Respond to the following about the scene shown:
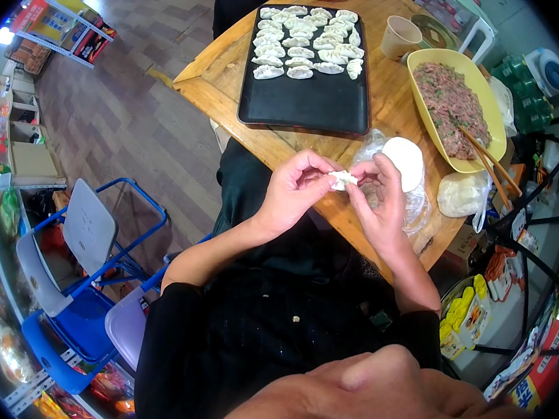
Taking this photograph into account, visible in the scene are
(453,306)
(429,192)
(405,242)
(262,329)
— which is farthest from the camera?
(453,306)

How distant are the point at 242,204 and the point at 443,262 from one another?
0.957 m

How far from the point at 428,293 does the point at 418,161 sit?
234mm

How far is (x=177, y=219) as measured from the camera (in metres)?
1.052

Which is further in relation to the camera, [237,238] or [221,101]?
[221,101]

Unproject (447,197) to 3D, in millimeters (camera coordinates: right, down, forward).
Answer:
(312, -24, 309)

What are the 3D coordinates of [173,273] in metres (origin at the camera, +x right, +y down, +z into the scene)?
(-0.188, 0.114, 0.337)

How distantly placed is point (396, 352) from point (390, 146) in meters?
0.321

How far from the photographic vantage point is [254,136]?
1.179 ft

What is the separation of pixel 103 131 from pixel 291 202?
1.544 meters

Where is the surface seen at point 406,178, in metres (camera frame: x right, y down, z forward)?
(0.212, -0.053, 0.313)

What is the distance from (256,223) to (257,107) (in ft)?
0.698

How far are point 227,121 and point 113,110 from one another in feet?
4.538

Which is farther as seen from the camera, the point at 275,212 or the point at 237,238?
the point at 237,238

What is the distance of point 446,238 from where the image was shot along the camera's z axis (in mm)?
347

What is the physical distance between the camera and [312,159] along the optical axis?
258mm

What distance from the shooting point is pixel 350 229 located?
1.189ft

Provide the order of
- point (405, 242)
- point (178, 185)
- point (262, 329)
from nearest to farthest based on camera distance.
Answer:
point (262, 329), point (405, 242), point (178, 185)

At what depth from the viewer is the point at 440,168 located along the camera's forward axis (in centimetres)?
33.7

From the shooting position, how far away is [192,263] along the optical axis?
32.4 cm

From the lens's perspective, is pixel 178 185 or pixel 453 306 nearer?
pixel 453 306

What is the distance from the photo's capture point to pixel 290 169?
259mm

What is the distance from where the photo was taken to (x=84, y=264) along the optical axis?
670mm
